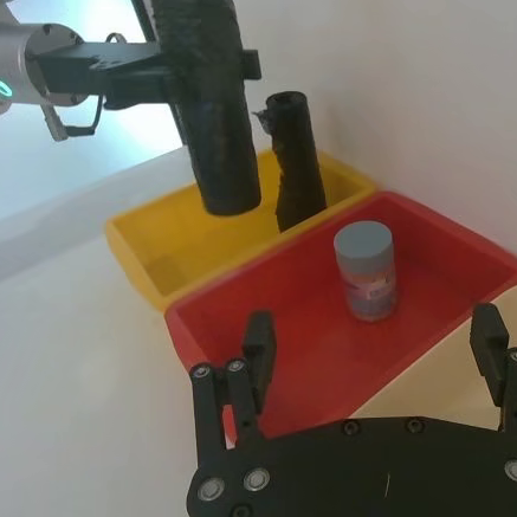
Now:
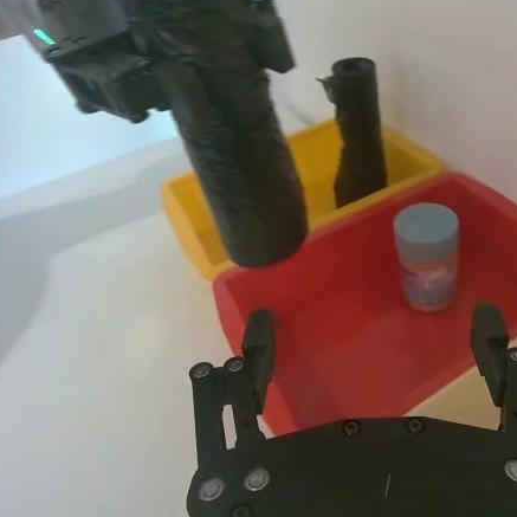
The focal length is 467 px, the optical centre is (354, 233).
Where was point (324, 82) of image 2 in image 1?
[260, 115]
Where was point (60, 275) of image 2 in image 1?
[0, 321]
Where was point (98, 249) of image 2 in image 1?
[39, 291]
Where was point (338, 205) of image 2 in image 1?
[281, 229]
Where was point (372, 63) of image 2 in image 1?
[303, 96]
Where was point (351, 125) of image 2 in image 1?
[288, 154]
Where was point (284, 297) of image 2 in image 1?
[236, 320]
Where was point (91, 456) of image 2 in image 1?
[49, 498]
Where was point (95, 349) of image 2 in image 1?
[44, 392]
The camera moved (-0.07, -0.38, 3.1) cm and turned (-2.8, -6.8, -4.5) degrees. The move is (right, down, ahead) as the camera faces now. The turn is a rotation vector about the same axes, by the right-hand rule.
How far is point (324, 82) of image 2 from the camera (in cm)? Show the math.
Match in image 1: (260, 115)
Lens distortion: small
Without the rotation = (260, 115) rotated by (2.8, 6.8, 4.5) degrees = (326, 88)
Disparity in y = 88 - 82 = 6 px, too small to triangulate
Estimated depth: about 42.4 cm
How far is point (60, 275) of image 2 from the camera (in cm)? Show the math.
Match in image 1: (0, 321)
Lens distortion: too large to triangulate
Estimated depth: about 50.4 cm
